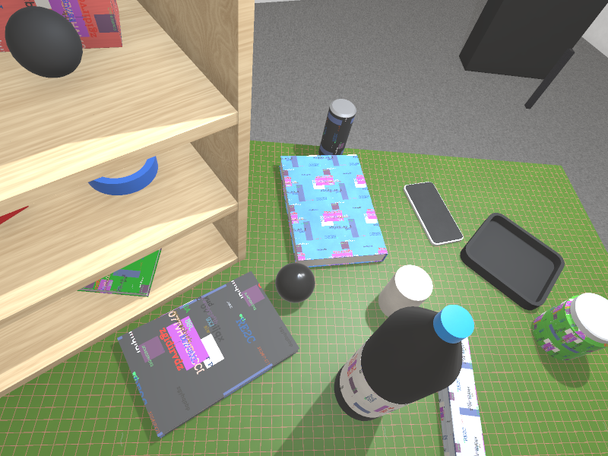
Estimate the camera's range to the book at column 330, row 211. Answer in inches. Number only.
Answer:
28.8
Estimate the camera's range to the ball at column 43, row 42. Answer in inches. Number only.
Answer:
13.6
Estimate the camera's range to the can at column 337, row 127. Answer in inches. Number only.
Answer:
29.7
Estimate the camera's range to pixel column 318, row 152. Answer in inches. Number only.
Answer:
33.6
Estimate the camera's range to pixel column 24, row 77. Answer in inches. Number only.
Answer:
15.1
